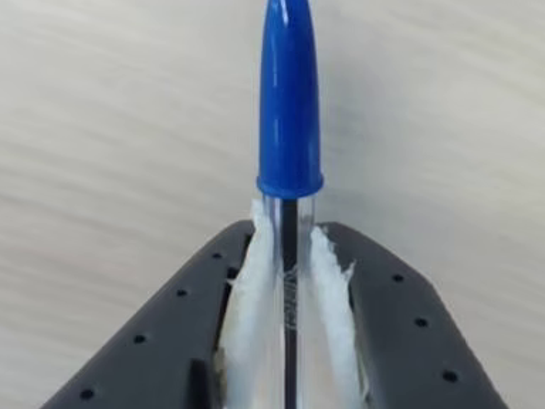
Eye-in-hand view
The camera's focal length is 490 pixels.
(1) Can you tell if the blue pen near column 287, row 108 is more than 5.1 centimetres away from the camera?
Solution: yes
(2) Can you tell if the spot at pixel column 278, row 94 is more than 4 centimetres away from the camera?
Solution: yes
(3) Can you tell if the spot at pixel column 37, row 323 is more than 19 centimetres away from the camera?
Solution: no
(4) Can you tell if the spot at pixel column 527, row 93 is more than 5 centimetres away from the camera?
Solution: yes
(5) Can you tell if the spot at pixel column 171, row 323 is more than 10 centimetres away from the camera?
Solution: no
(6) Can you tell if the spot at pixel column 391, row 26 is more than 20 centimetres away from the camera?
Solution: no
